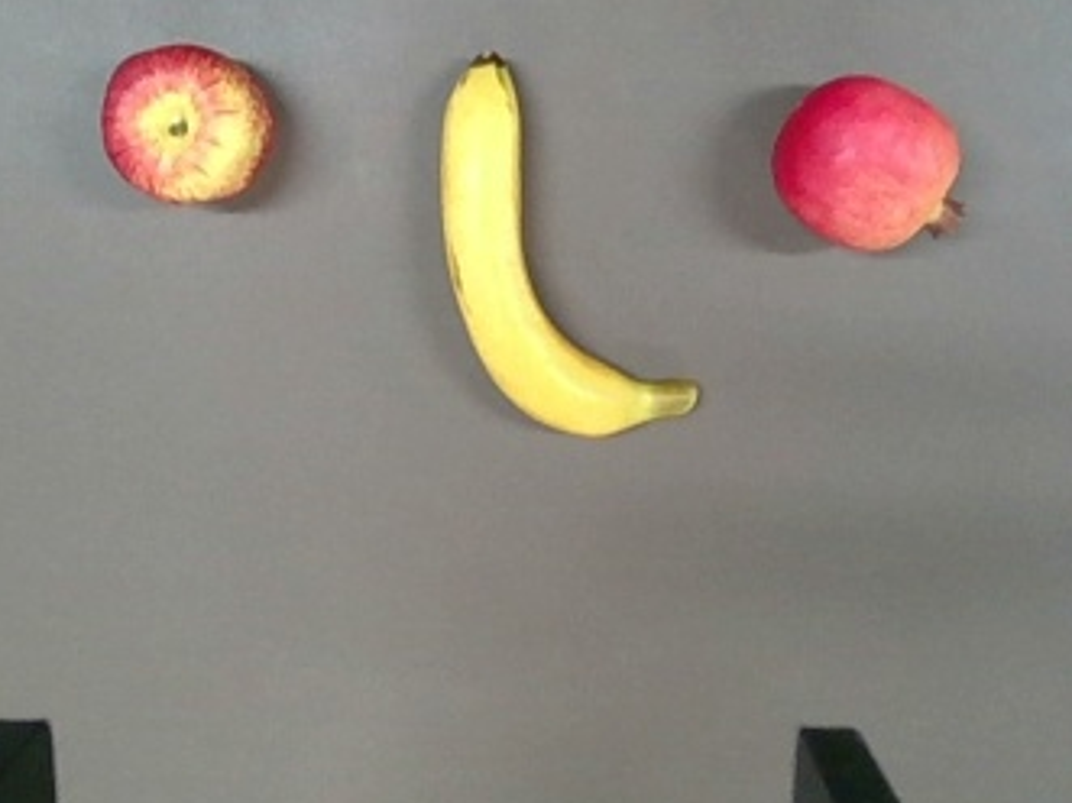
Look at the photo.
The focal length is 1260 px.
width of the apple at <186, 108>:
74 millimeters
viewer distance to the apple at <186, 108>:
540 millimeters
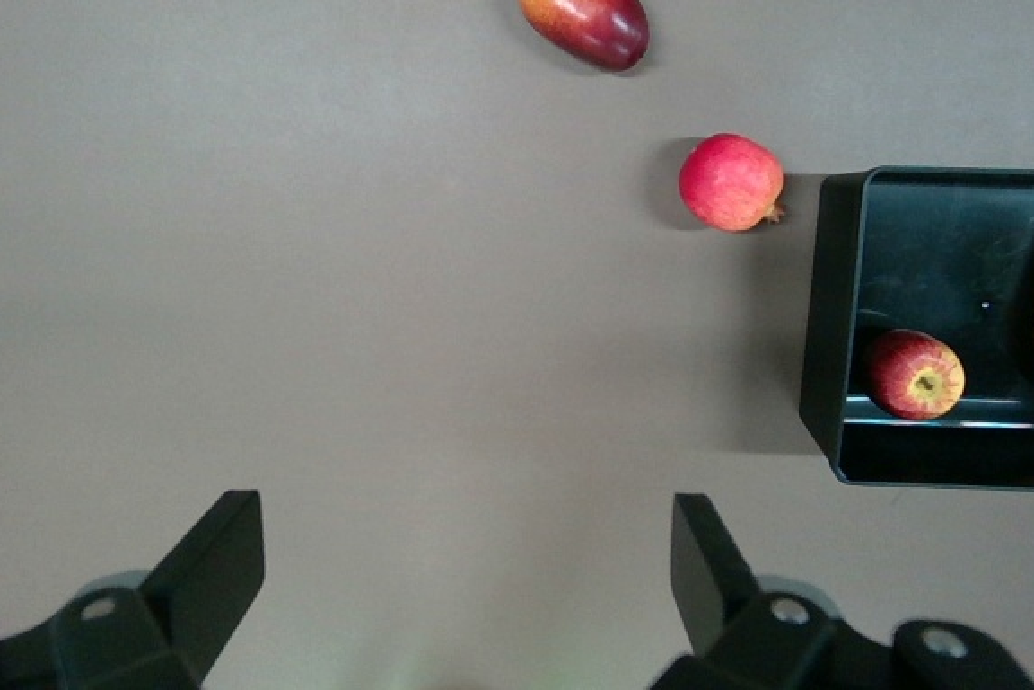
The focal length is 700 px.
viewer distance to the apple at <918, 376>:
554 millimeters
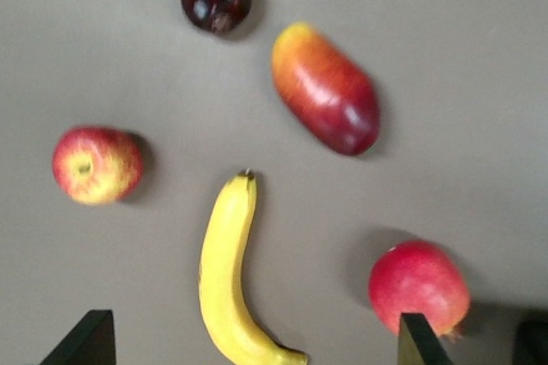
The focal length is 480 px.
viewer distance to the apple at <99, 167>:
416 millimeters
